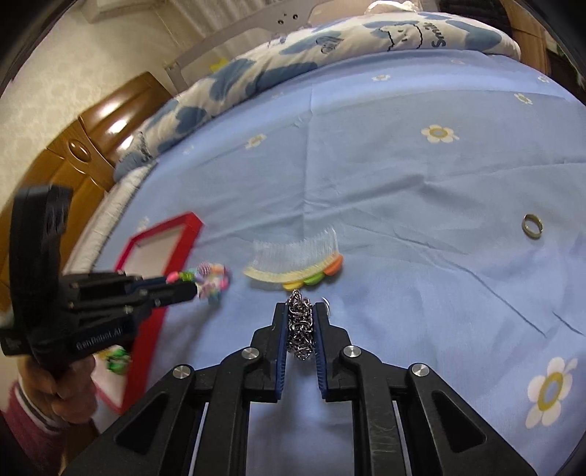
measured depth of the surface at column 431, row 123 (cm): 24
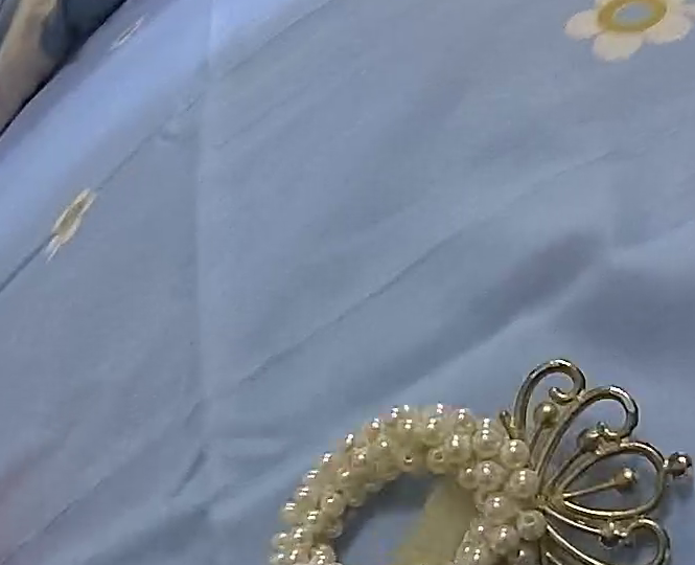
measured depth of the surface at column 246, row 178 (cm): 27
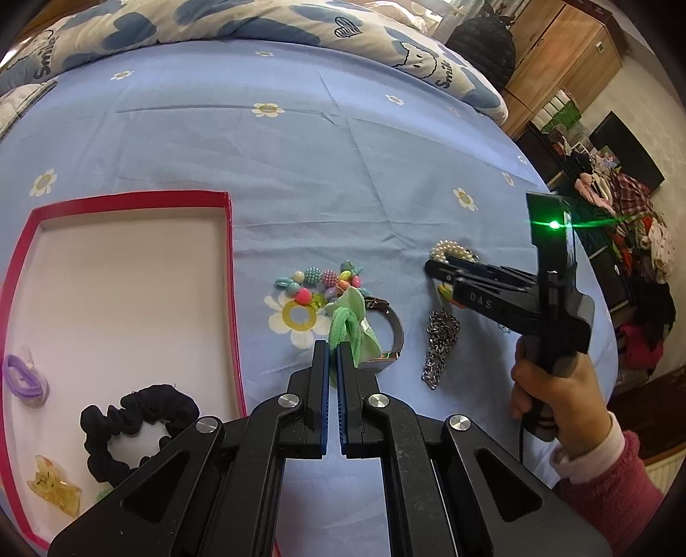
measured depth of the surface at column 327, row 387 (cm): 9
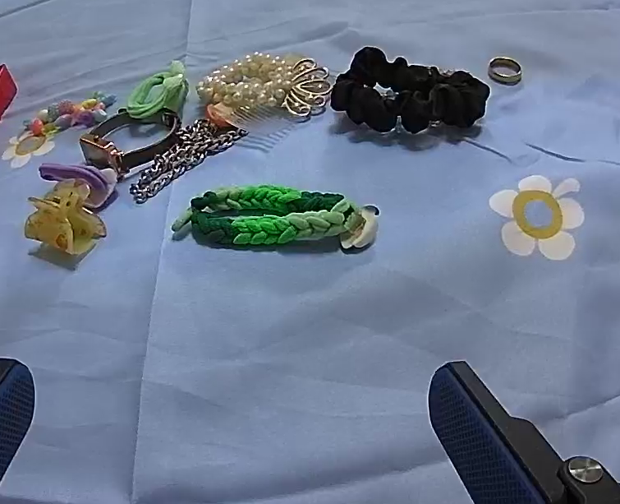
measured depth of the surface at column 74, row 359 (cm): 20
